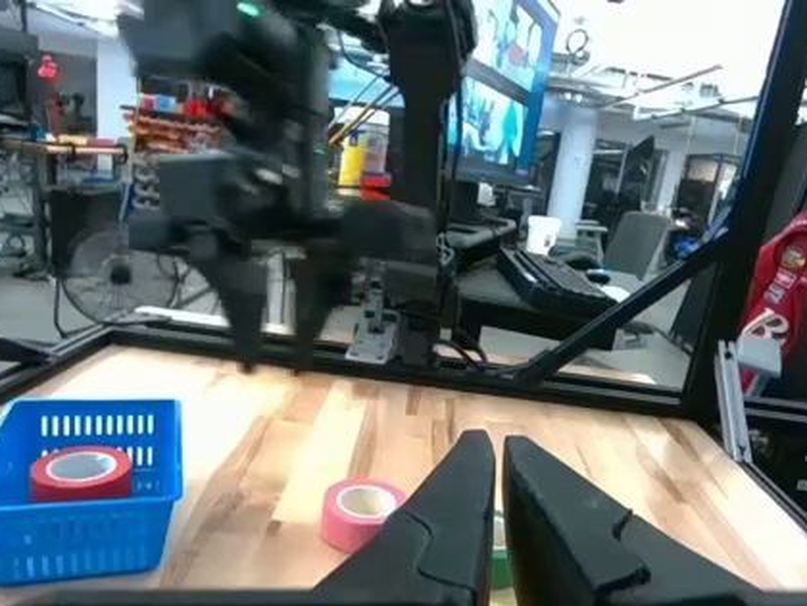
How far in front of the end effector tip, along its axis, is the basket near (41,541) in millimeters? Format: JSON

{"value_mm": 202}

How far in front of the end effector tip, along its axis, is the pink roll near (362,499) in millimeters? Format: JSON

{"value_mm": 324}

How far in front of the end effector tip, along its axis, is the red tape roll near (79,472) in millimeters? Format: JSON

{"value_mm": 287}

Please give the horizontal and the vertical move that line up the jaws with the pink roll near (362,499). I need it in millimeters. Format: JSON Use signs: + is right and up.

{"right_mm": -74, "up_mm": -217}

Alignment to the basket, two components please: lateral and vertical. I need it in millimeters. Format: JSON Use signs: + is right and up.

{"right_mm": -243, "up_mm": -168}

sideways + vertical offset from gripper axis to the red tape roll near (79,472)
I need it in millimeters. Format: JSON Positive means right and up.

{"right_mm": -269, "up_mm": -173}

